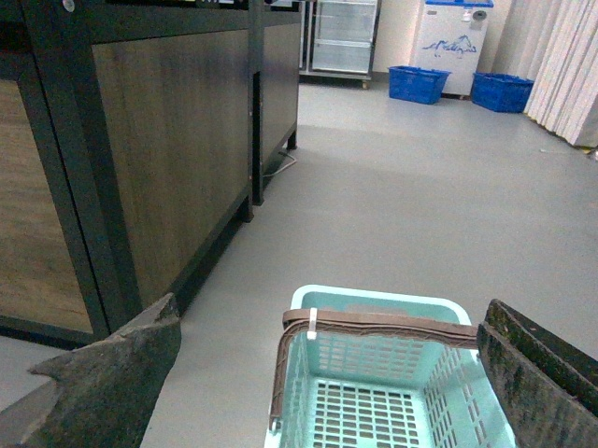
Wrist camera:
Q: Looking at this photo, what's the depth of the surface at (163, 143)?
A: ~25.6 in.
Q: How far away from the viewer does the surface at (235, 172) sit?
A: ~41.3 in.
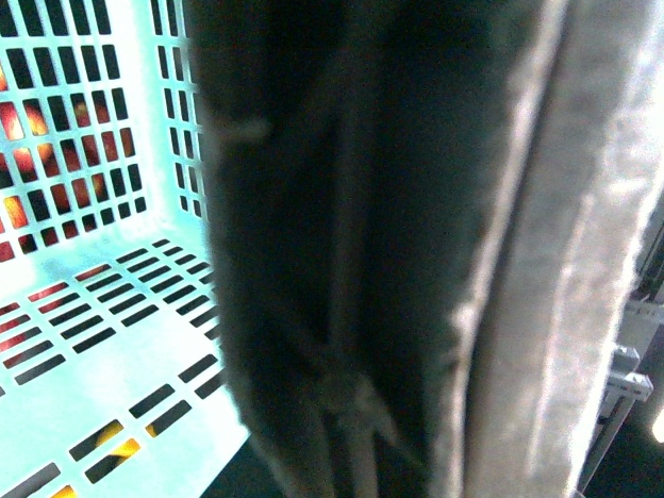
Q: Looking at this photo, what's the depth of the surface at (28, 40)?
A: ~9.3 in.
Q: How far away from the viewer does the surface at (113, 385) sit?
A: ~8.3 in.
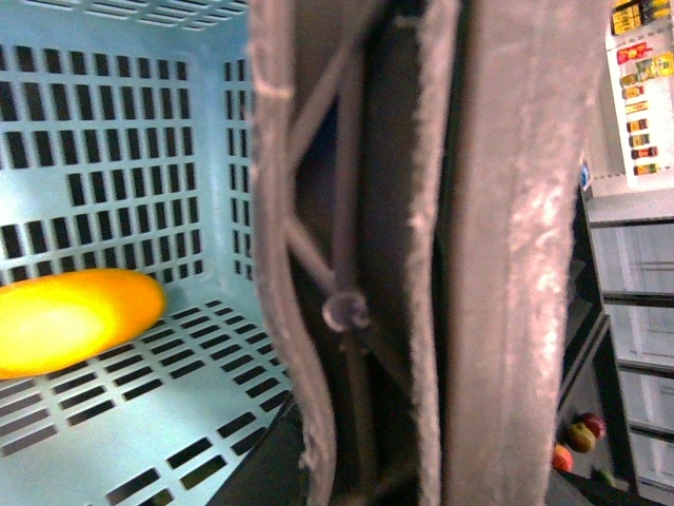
Q: Looking at this photo, what's the depth of the surface at (183, 430)?
A: ~9.4 in.
Q: How far away from the viewer does the surface at (73, 222) sit?
A: ~10.8 in.
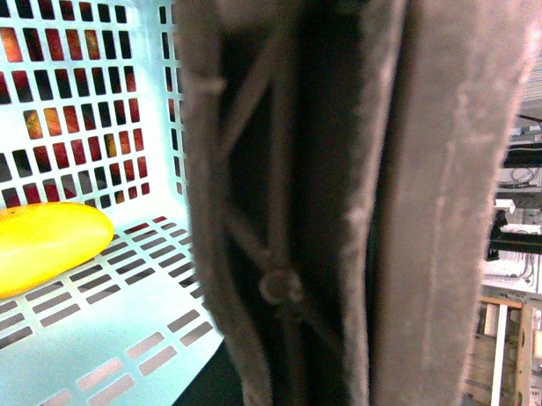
Q: Looking at this photo, what's the depth of the surface at (21, 65)?
A: ~9.2 in.
Q: How far away from the viewer does the surface at (17, 54) sit?
A: ~9.2 in.
